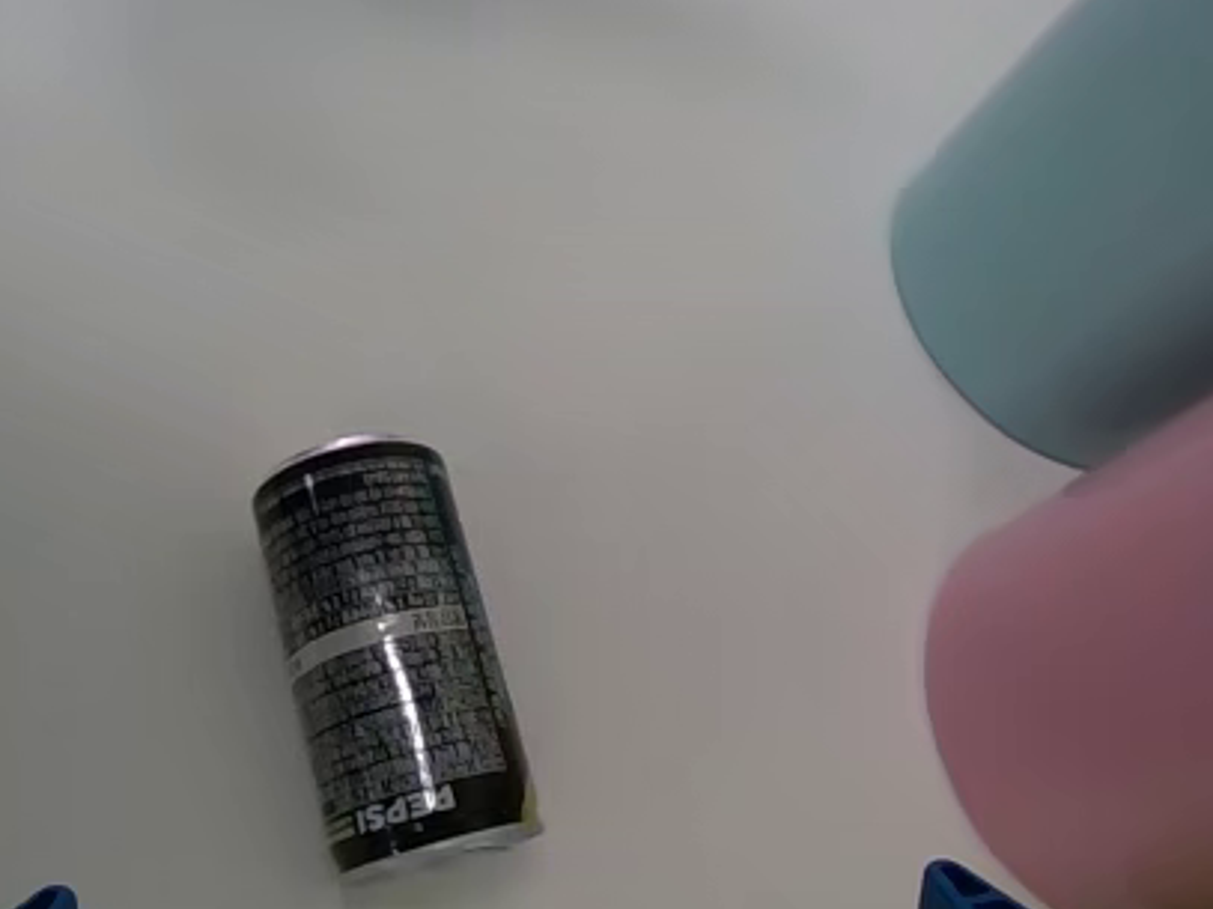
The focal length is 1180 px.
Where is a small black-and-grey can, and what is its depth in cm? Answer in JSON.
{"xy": [391, 660], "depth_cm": 27.2}
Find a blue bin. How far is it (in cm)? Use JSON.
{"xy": [1083, 207], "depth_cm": 36.9}
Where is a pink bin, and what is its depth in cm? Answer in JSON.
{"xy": [1098, 683], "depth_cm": 31.7}
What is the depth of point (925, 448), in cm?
42.0
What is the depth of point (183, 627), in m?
0.31
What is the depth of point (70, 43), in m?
0.36
